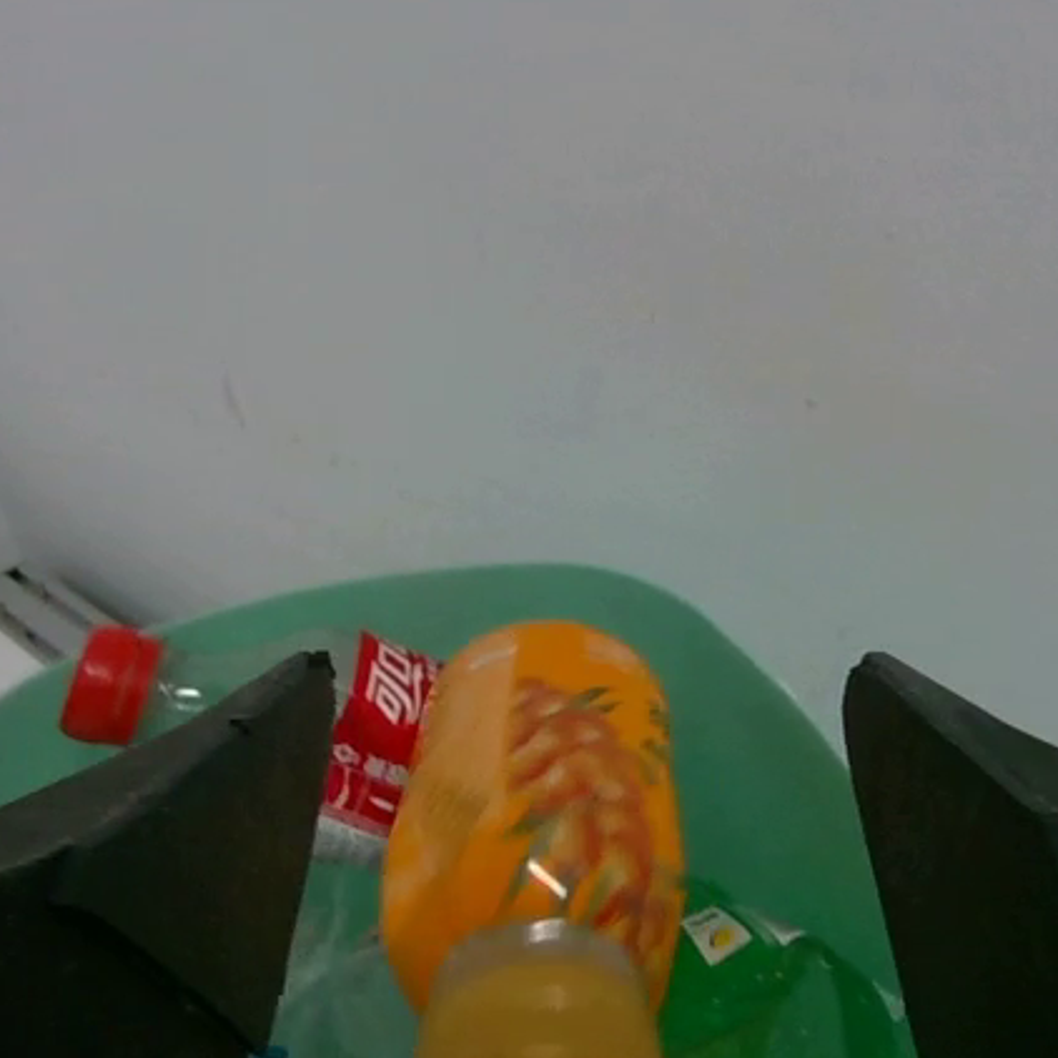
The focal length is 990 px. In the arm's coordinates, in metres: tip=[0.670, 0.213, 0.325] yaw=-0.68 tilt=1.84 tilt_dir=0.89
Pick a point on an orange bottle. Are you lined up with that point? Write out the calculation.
Orange bottle: at (542, 828)
Where the gripper would land if lowered vertically: (588, 881)
Gap right in the picture: about -0.008 m
Gap up in the picture: about 0.010 m
Picture right, in the arm's axes = (cos(yaw), sin(yaw)) = (cos(-0.68), sin(-0.68)) = (0.778, -0.629)
Picture up, in the arm's axes = (-sin(yaw), cos(yaw)) = (0.629, 0.778)
Move = gap right * picture right + gap up * picture up = -0.008 * (0.778, -0.629) + 0.010 * (0.629, 0.778) = (0.000, 0.013) m
Goal = tip + move = (0.670, 0.213) + (0.000, 0.013) = (0.670, 0.226) m
Distance to move = sqrt(0.000^2 + 0.013^2) = 0.013 m
Lined up (within 0.02 m)? 0.013 < 0.02, so yes
